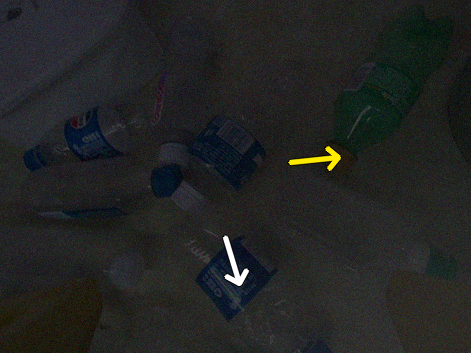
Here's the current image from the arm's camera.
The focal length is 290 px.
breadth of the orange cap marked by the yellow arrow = 2.8 centimeters.
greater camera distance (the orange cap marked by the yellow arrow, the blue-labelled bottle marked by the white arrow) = The orange cap.
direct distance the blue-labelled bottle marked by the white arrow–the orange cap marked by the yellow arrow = 13.5 centimeters.
